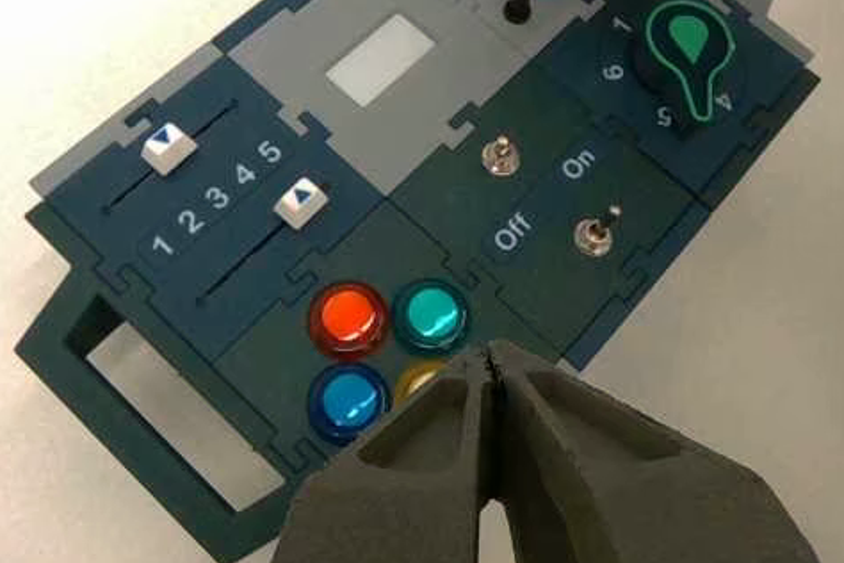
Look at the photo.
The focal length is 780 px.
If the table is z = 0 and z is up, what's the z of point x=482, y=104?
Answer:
8.7 centimeters.
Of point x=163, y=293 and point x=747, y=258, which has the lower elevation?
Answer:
Point x=747, y=258.
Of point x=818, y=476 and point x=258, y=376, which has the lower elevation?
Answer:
Point x=818, y=476.
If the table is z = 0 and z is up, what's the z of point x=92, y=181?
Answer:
8.8 centimeters.
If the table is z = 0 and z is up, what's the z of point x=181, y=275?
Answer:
8.8 centimeters.
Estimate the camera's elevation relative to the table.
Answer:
39.4 centimeters.
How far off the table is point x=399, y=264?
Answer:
8.7 centimeters.
